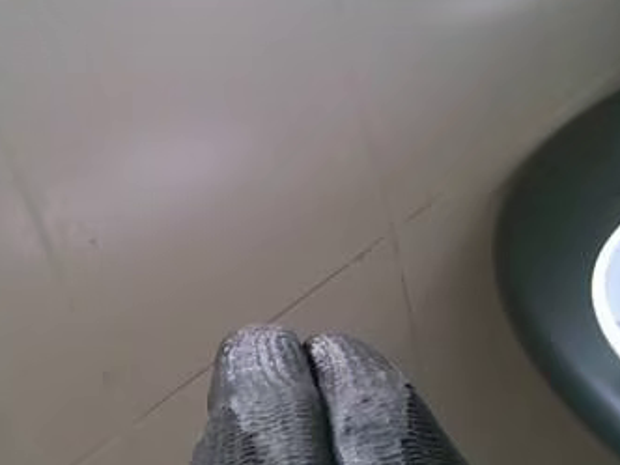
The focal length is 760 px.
nearer the camera, point x=243, y=262 or point x=361, y=225:
point x=243, y=262
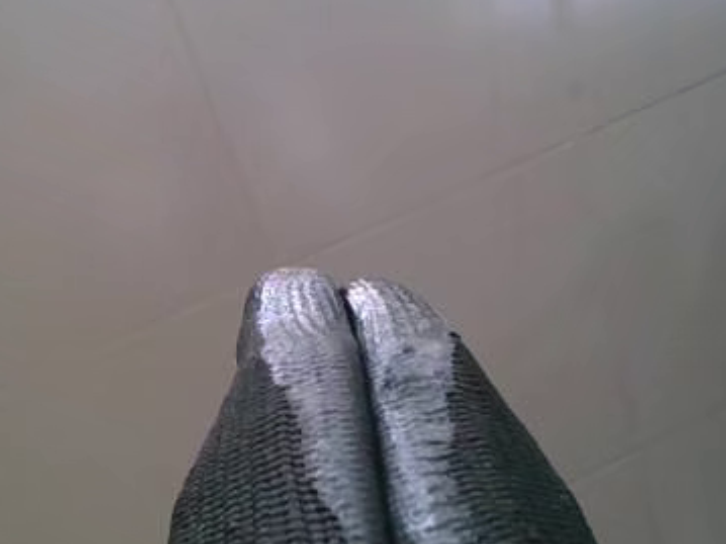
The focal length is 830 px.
nearer the camera, point x=425, y=385 or point x=134, y=94:
point x=425, y=385
